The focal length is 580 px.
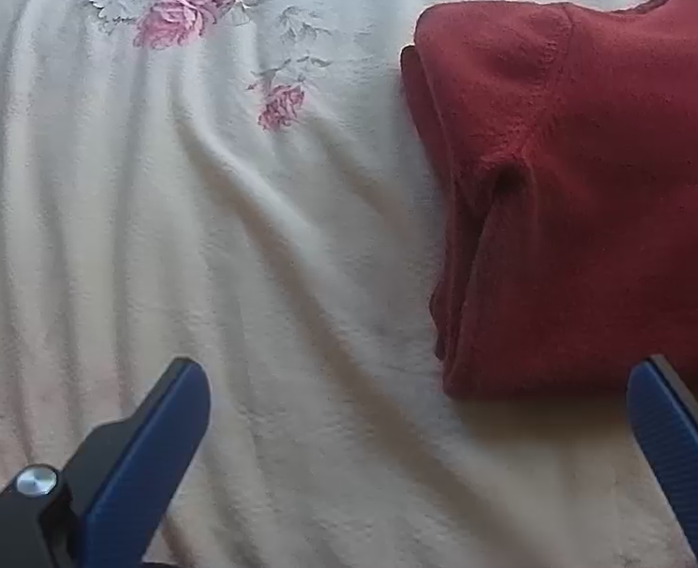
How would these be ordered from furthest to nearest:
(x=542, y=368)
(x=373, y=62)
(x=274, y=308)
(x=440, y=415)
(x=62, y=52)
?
1. (x=62, y=52)
2. (x=373, y=62)
3. (x=274, y=308)
4. (x=440, y=415)
5. (x=542, y=368)

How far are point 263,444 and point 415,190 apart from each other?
17.9 centimetres

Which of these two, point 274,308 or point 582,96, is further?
point 274,308

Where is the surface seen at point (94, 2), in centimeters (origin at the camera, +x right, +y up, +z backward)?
(-30.0, 30.5, -55.1)

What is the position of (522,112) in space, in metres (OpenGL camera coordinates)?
(0.091, 0.091, -0.286)

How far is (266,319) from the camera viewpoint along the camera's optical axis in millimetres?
342

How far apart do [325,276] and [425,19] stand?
0.592ft

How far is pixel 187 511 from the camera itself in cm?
30.4

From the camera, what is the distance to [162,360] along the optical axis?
1.116 ft

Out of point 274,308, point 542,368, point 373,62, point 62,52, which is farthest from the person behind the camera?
point 62,52

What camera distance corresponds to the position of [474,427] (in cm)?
29.0

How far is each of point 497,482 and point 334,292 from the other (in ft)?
0.467

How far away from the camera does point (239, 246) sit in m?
0.366

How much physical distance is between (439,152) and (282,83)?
15.4cm

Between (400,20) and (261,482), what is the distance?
0.365 metres

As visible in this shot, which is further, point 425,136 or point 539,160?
point 425,136

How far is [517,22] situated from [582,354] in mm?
211

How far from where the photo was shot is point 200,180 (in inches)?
15.51

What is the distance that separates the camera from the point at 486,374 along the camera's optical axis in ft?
0.854

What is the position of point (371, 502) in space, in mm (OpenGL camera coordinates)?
(9, -116, -289)

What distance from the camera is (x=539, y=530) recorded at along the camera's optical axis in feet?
0.857

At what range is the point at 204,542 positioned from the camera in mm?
296

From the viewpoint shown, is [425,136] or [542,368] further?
[425,136]
